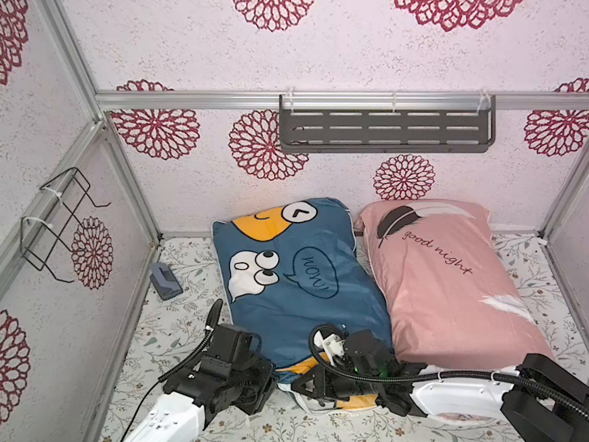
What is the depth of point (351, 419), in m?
0.888
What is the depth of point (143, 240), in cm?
124.4
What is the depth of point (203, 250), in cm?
120.5
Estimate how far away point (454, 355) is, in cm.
84.8
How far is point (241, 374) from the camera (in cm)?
70.5
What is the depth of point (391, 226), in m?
1.087
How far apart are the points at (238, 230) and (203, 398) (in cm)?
63.5
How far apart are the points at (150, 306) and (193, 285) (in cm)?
12.0
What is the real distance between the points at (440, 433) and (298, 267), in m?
0.505
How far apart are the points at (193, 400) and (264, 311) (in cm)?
41.5
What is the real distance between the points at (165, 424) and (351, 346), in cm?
30.2
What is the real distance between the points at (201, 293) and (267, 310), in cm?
23.6
